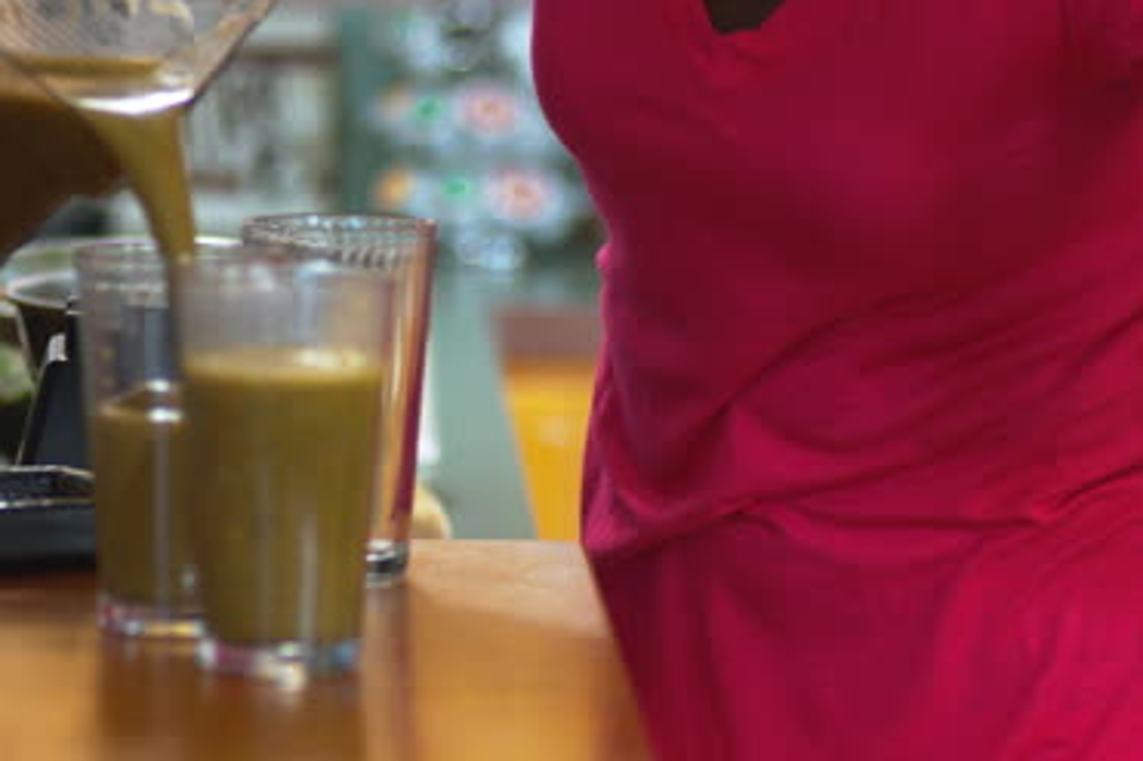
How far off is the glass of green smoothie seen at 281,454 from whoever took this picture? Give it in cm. 114
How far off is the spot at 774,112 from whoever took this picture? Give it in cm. 135
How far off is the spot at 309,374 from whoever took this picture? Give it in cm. 113
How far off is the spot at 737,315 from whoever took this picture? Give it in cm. 138
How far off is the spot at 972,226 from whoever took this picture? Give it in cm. 136
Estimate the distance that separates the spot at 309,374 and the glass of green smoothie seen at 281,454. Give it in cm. 3
